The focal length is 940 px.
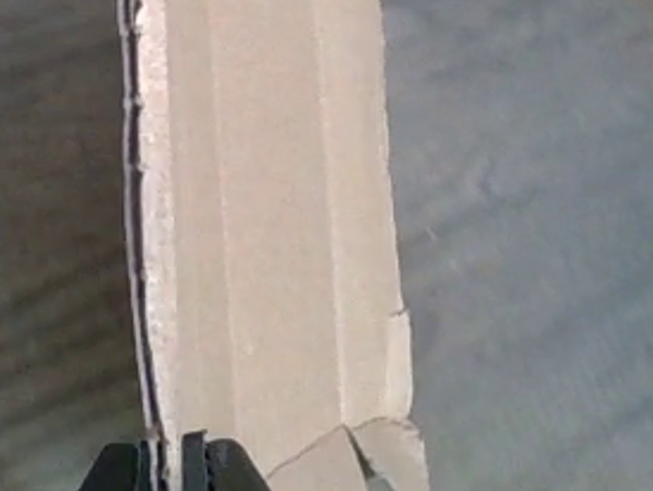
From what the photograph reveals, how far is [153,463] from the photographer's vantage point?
8.5cm

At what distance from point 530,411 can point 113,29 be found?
251mm

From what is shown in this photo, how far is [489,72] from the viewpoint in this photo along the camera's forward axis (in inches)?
18.17

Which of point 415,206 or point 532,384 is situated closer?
point 415,206

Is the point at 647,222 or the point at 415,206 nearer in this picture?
the point at 415,206

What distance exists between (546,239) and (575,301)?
0.033 m

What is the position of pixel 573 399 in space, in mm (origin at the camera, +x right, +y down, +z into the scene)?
(111, 69, 463)

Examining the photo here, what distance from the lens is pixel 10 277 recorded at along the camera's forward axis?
28.4 cm

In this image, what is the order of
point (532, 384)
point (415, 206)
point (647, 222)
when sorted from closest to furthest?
point (415, 206), point (532, 384), point (647, 222)

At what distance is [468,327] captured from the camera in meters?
0.423

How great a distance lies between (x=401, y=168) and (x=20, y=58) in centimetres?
17.7

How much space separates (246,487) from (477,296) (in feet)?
1.164

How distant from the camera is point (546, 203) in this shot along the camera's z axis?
1.555 ft

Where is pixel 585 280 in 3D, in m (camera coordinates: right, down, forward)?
(0.123, 0.015, 0.485)

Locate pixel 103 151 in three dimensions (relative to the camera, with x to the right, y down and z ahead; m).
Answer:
(-0.076, -0.032, 0.312)

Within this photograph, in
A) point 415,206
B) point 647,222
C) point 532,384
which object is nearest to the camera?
point 415,206

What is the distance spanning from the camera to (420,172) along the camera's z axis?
41.8 cm

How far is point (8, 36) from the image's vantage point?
29.4cm

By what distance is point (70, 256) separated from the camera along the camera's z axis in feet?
0.980

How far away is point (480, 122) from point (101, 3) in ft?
0.663

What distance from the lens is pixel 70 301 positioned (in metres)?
0.297

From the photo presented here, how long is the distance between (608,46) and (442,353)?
0.227 metres
